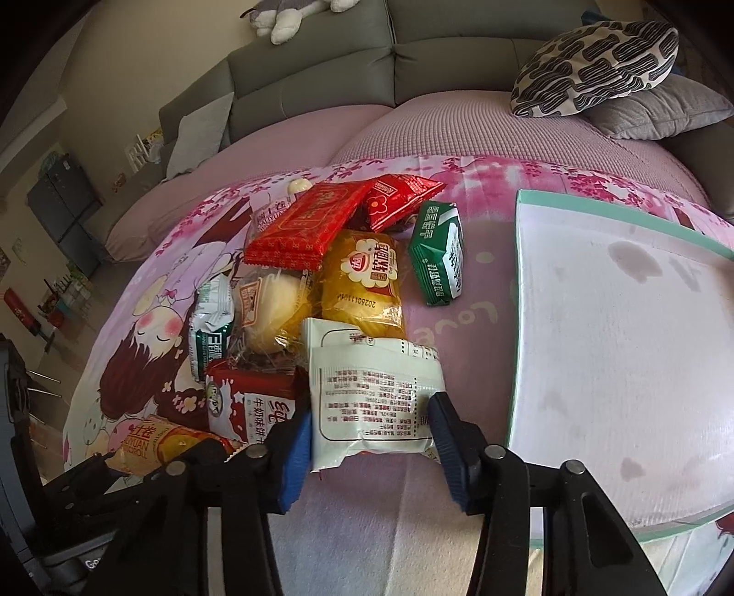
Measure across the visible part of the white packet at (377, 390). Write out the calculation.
Real span ≈ 4.8 cm
Edges: (376, 339), (379, 453)
Span in the image = √((379 - 376)² + (453 - 339)²) = 114 px
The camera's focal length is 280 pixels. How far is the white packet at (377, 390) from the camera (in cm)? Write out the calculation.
Distance = focal length × real span / span in the image = 280 × 4.8 / 114 = 11.8 cm
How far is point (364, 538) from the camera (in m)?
0.109
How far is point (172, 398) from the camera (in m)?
0.191
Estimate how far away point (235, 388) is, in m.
0.136
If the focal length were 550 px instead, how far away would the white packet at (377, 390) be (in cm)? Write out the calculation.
Distance = focal length × real span / span in the image = 550 × 4.8 / 114 = 23.2 cm
